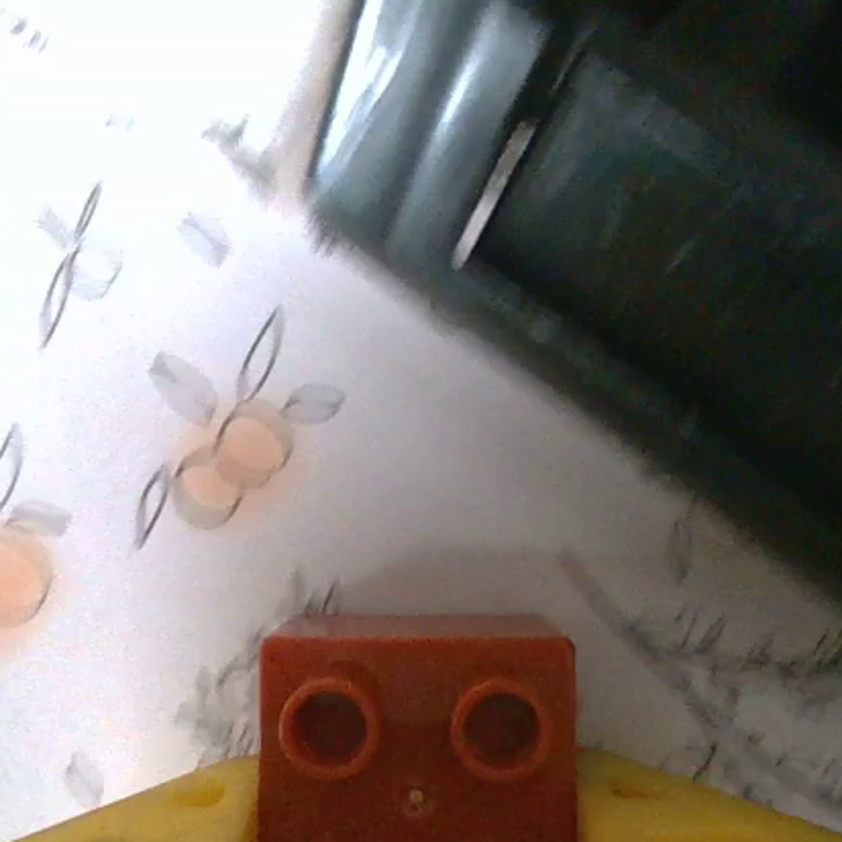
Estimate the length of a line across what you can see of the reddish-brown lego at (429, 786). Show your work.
Actual span ~ 3.1 cm
Endpoints: (259, 786), (575, 786)
Apparent span = 575 - 259 = 316 px
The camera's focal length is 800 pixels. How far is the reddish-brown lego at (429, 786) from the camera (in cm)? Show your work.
Depth = focal length * actual span / apparent span = 800 * 3.1 / 316 = 7.8 cm
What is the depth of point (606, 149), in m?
0.054
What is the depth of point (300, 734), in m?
0.078
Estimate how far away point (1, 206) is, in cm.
10.4
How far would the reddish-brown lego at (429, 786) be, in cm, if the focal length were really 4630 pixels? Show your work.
Depth = focal length * actual span / apparent span = 4630 * 3.1 / 316 = 45.4 cm
